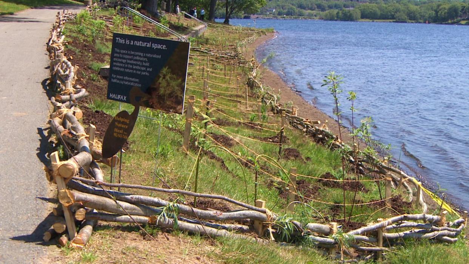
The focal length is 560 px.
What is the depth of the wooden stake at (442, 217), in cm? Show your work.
Edges: (443, 210), (441, 226)
True size: about 24.7 cm
Size in pixels = sqrt((443 - 441)^2 + (226 - 210)^2) = 16 px
Distance from the camera = focal length * true size / size in pixels = 560 * 24.7 / 16 = 864.5 cm
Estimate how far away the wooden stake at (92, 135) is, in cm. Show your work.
Edges: (93, 125), (90, 150)
True size: about 32.6 cm
Size in pixels = sqrt((93 - 90)^2 + (150 - 125)^2) = 25 px
Distance from the camera = focal length * true size / size in pixels = 560 * 32.6 / 25 = 730.2 cm
